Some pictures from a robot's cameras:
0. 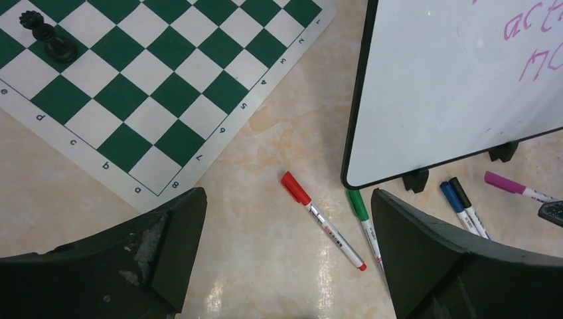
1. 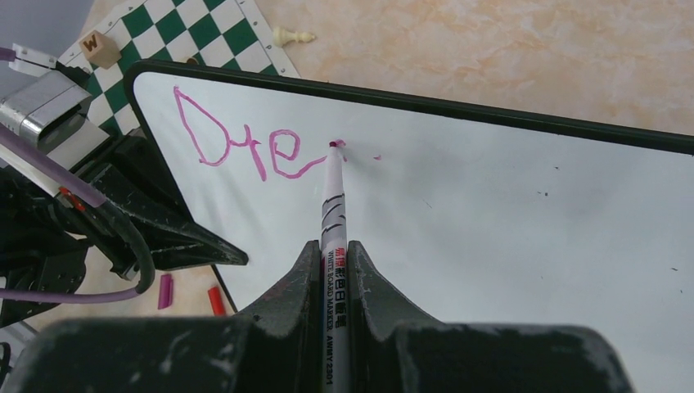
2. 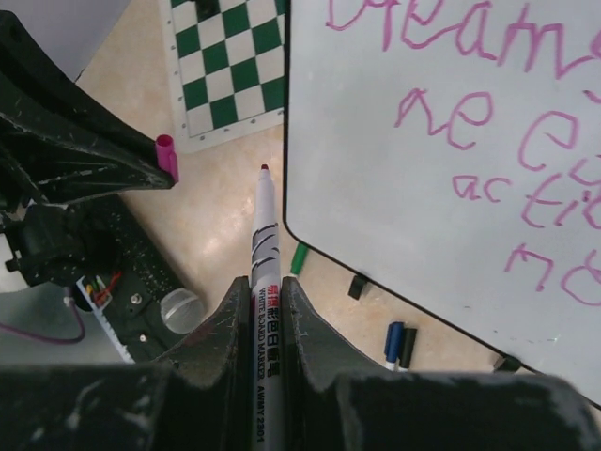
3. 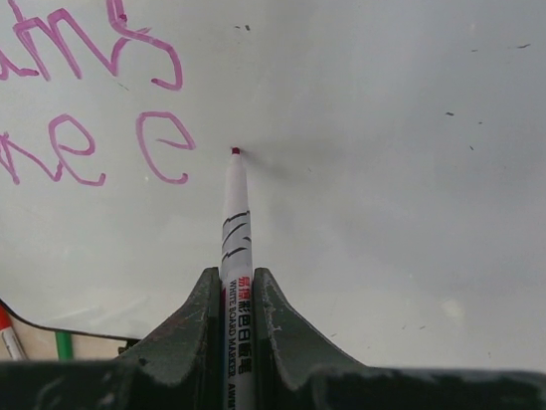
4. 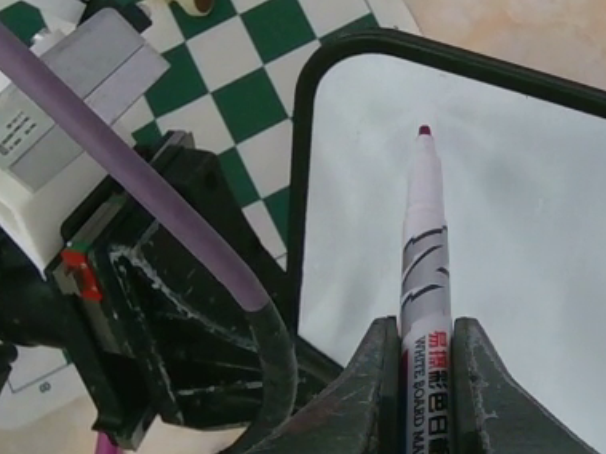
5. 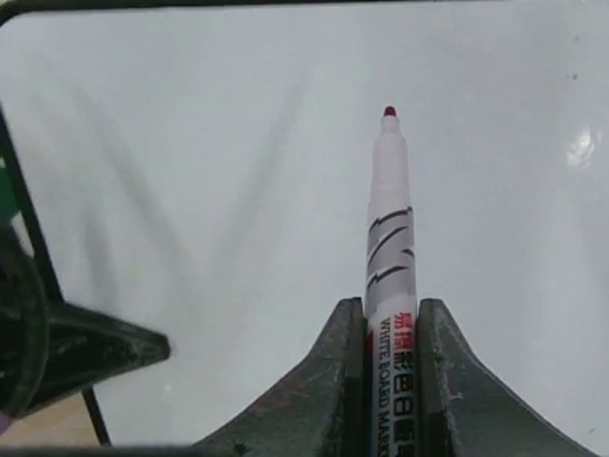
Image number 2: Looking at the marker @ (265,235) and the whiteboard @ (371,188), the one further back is the whiteboard.
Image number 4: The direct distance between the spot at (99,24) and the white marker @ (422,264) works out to 12.1 cm.
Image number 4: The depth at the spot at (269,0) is 44.3 cm.
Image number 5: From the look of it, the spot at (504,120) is 27.3 cm from the camera.
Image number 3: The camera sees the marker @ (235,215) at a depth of 14.7 cm.
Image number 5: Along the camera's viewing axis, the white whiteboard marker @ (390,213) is 14.6 cm out.
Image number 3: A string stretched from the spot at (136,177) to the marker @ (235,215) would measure 7.4 cm.
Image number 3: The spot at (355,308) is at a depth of 26.4 cm.
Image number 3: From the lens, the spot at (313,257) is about 22.8 cm away.
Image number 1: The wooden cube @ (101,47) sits 45.0 cm from the camera.
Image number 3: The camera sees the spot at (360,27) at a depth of 13.2 cm.
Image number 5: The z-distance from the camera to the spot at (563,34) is 25.3 cm.
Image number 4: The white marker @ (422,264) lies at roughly 13.8 cm from the camera.
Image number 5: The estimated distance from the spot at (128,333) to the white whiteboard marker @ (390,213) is 20.4 cm.
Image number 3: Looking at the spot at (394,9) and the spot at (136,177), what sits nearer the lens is the spot at (394,9).
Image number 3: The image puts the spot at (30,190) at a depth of 21.5 cm.
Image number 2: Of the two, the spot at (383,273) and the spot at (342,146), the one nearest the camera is the spot at (342,146).
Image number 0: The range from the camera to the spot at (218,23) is 32.5 cm.
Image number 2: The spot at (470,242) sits 31.3 cm from the camera.
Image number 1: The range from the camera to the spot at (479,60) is 37.7 cm.
